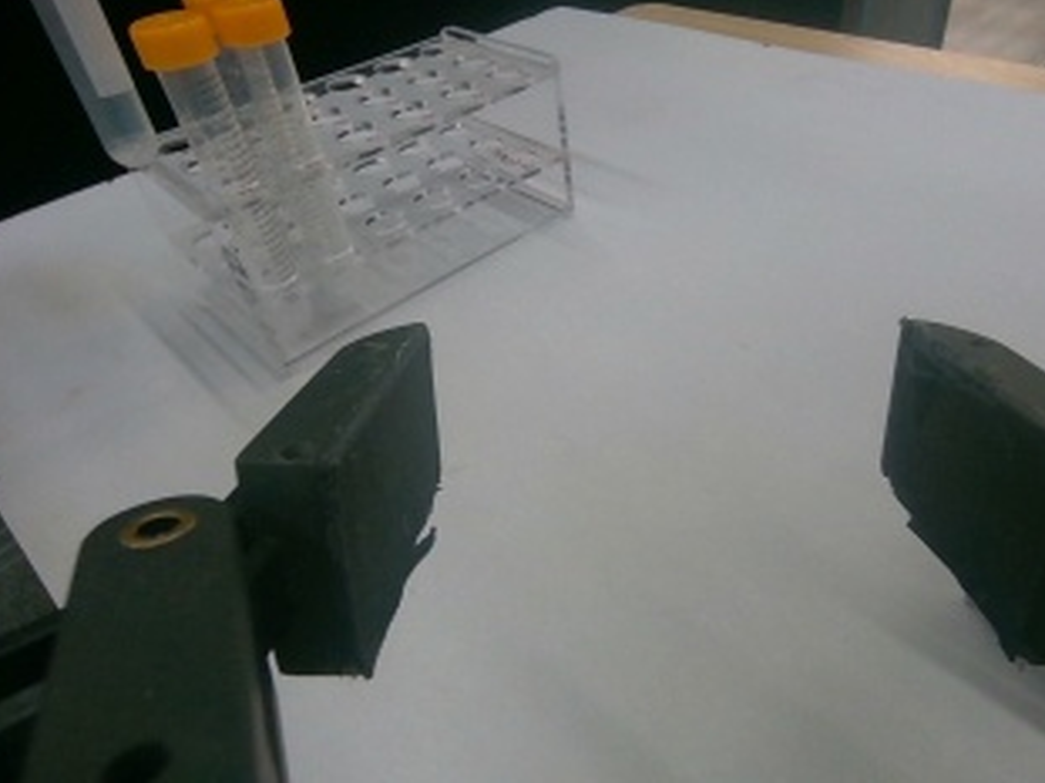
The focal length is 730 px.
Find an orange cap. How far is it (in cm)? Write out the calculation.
Position in the image: (173, 35)
Endpoints: (139, 51), (209, 28)
Size in pixels = √((209 − 139)² + (51 − 28)²) = 74 px
True size ≈ 2.0 cm
Distance = focal length × true size ÷ size in pixels = 730 × 2.0 ÷ 74 = 19.7 cm
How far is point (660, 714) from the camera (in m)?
0.173
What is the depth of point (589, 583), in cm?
20.2
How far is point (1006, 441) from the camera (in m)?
0.078
